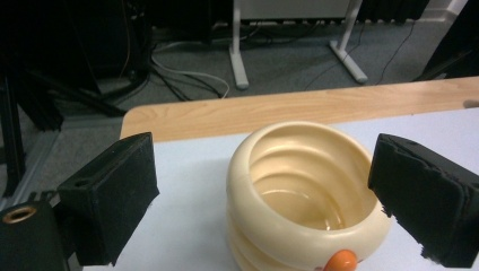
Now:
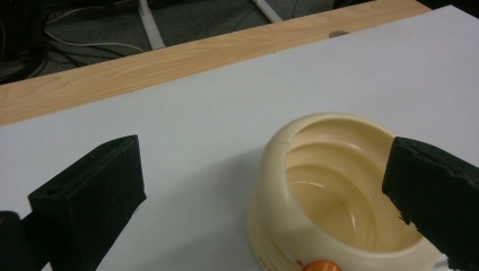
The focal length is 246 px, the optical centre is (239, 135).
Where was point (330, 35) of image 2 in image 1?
[465, 104]
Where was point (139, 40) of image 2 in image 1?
[225, 74]
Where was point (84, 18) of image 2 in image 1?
[183, 50]
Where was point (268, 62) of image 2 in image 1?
[406, 123]
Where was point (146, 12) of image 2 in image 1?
[236, 52]
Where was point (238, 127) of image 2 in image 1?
hidden
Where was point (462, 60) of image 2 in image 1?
out of view
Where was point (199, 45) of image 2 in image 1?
[327, 95]
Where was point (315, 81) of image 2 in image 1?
[464, 152]
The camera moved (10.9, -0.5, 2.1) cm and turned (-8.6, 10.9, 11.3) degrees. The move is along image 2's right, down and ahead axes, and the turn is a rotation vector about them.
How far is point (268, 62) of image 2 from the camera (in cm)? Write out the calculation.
In image 1: (406, 123)
Lens distortion: small
With the camera's turn undone = (406, 123) rotated by (8.6, -10.9, -11.3) degrees = (340, 63)
Parallax in x = 340 - 268 = 72 px
Pixels from centre = 340 - 239 = 101 px
Depth = (focal length * move right - pixels from centre * move ahead) / parallax = (246 * 10.9 - 101 * 2.1) / 72 = (2681.4 - 212.1) / 72 = 2469.3 / 72 = 34.3 cm
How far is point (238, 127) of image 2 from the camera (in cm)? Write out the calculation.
In image 1: hidden, so can't triangulate
Estimated depth ≈ 26.7 cm
